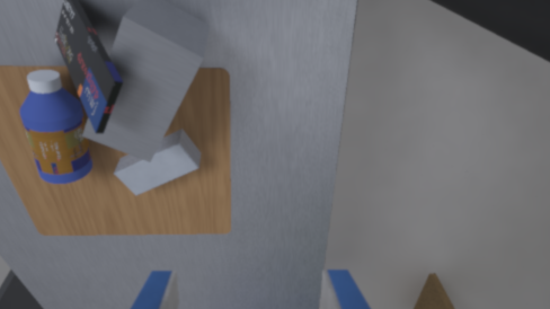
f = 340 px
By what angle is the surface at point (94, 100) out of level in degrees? ~56°
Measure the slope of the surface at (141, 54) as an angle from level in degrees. ~0°
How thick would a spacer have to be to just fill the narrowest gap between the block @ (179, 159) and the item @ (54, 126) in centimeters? ~2.8 cm
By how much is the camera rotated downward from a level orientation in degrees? ~52°
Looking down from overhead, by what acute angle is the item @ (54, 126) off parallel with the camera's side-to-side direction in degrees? ~80°
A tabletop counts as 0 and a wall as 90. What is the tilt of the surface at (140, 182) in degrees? ~0°
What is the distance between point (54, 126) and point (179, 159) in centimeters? ~14.2 cm
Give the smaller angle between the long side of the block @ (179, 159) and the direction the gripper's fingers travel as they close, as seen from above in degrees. ~27°
